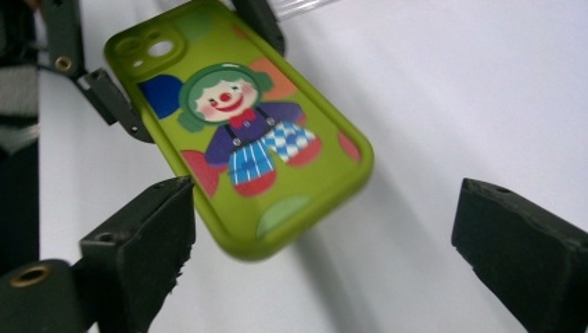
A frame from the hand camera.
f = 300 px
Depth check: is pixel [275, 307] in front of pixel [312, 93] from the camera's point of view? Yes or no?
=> no
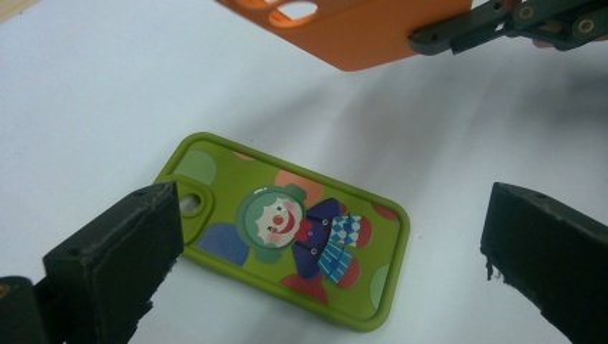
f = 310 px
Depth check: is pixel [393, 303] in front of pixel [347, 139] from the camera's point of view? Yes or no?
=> yes
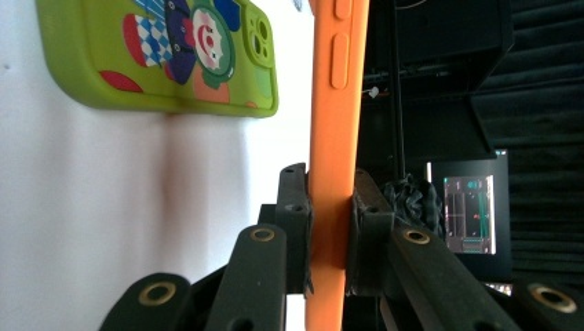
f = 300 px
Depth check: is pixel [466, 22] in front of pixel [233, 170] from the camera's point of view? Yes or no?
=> no
